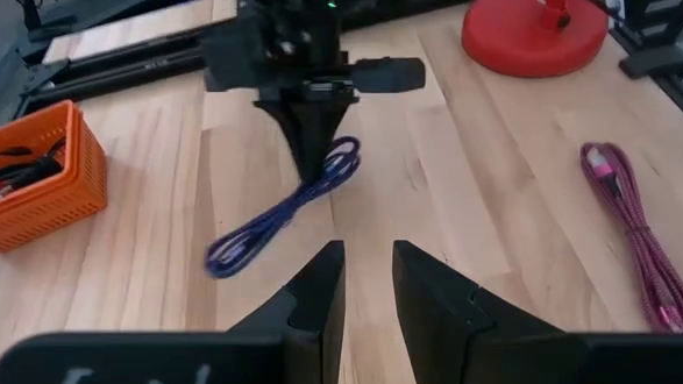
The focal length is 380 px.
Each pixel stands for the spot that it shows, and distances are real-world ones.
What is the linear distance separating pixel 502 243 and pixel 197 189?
0.991 feet

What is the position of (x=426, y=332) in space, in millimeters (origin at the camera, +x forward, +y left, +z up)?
(77, -17, -29)

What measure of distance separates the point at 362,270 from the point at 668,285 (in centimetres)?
21.6

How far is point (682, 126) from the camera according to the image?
13.40 inches

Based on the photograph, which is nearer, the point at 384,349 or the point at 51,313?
the point at 384,349

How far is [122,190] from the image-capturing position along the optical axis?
0.41m

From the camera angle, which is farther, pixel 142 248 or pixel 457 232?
pixel 142 248

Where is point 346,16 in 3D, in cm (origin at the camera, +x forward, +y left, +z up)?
(48.8, -0.6, 22.7)

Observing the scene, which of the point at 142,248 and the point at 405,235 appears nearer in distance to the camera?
the point at 405,235

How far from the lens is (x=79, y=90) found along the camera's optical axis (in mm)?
516

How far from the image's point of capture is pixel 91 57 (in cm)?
55.2

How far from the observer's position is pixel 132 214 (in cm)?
39.4

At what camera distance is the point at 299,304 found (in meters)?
0.07

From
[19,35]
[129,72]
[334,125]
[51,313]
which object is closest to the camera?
[334,125]

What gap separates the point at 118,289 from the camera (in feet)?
1.14

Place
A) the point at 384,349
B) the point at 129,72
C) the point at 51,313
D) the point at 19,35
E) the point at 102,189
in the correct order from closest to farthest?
1. the point at 384,349
2. the point at 51,313
3. the point at 102,189
4. the point at 129,72
5. the point at 19,35

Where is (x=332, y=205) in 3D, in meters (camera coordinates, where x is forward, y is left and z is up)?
(0.358, 0.009, -0.013)

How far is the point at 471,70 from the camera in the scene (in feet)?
1.40

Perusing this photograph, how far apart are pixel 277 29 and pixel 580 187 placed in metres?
0.28

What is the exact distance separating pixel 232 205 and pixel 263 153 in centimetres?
6.9

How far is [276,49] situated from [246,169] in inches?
7.30

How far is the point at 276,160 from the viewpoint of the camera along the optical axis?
1.318ft

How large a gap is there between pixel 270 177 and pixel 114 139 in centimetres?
23.1
